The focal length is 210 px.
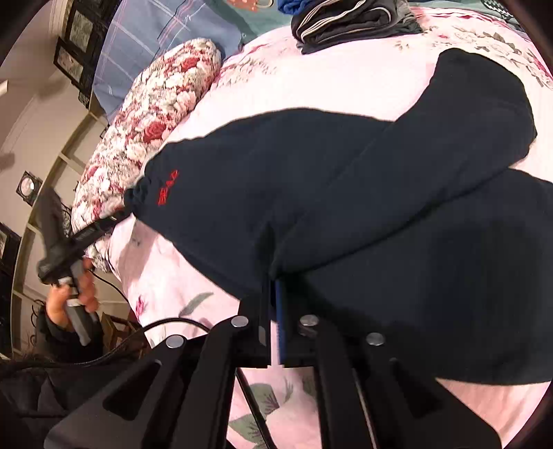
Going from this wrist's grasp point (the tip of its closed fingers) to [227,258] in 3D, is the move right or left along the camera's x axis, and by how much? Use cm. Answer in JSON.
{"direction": "left", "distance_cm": 3.4}

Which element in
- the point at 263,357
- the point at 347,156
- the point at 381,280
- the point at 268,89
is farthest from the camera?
the point at 268,89

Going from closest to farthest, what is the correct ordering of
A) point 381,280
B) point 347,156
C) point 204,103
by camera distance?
1. point 381,280
2. point 347,156
3. point 204,103

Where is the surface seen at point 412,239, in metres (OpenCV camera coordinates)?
(0.075, 0.008, 0.097)

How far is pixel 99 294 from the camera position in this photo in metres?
1.30

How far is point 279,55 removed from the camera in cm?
39.0

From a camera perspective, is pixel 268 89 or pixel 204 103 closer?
pixel 268 89

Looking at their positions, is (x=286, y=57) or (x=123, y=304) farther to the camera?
(x=123, y=304)

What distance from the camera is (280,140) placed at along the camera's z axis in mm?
165

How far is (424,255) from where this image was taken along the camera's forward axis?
3.55 inches

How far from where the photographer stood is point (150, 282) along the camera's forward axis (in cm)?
21.1

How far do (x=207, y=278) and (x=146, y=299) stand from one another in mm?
103

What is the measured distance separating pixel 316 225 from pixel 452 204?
0.09 meters

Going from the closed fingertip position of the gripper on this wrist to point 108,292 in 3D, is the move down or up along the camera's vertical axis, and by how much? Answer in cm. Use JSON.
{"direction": "down", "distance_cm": 54.9}

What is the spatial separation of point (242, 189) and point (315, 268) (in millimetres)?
84

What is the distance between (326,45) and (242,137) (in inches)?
12.00

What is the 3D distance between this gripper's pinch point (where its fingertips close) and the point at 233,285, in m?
0.03

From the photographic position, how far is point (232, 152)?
0.19 metres

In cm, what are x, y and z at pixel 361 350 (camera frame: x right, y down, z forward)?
(3.2, 4.6, 6.3)

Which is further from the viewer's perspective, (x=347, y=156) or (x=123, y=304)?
(x=123, y=304)

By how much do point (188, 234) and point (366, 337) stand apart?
0.17m

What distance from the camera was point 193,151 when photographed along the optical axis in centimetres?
24.0

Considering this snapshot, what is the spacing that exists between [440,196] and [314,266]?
0.280 feet

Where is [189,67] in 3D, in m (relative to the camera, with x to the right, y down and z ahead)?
(-0.268, -0.508, 0.503)

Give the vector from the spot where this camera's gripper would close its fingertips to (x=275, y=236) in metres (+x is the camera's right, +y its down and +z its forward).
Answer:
(0.000, -0.029, 0.006)

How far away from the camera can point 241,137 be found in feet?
0.65

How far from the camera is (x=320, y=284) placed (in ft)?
0.37
